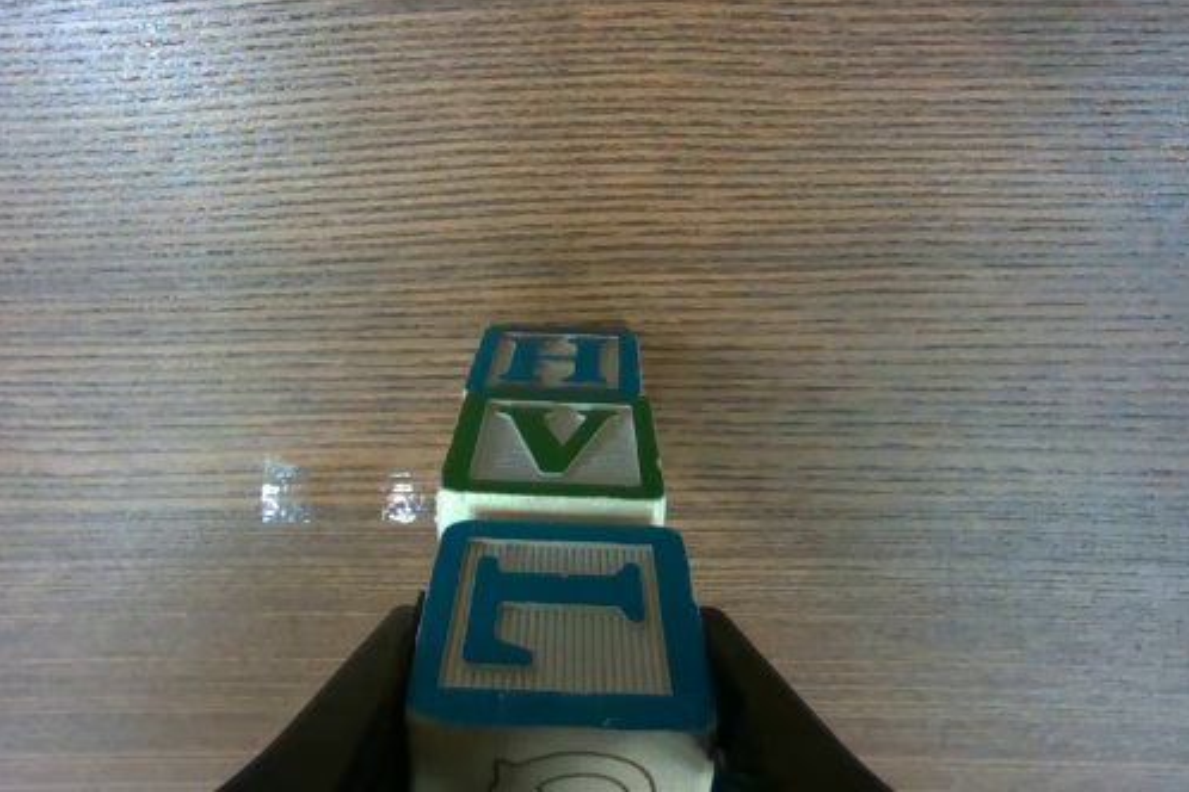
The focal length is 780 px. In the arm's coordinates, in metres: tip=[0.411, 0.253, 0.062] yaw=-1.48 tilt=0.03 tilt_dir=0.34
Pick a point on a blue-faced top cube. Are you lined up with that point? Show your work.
Blue-faced top cube: at (576, 361)
Going straight down, the gripper lands at: (565, 393)
Gap right in the image ≈ 0.002 m
Gap up in the image ≈ 0.017 m
Image right, in the arm's axes = (cos(yaw), sin(yaw)) = (cos(-1.48), sin(-1.48)) = (0.091, -0.996)
Image up, in the arm's axes = (-sin(yaw), cos(yaw)) = (0.996, 0.091)
Move = gap right × image right + gap up × image up = 0.002 × (0.091, -0.996) + 0.017 × (0.996, 0.091) = (0.017, 0.000) m
Target = tip + move = (0.411, 0.253) + (0.017, 0.000) = (0.428, 0.253) m
Distance to move = √(0.017² + 0.000²) = 0.017 m
Lined up (within 0.02 m)? 0.017 < 0.02, so yes
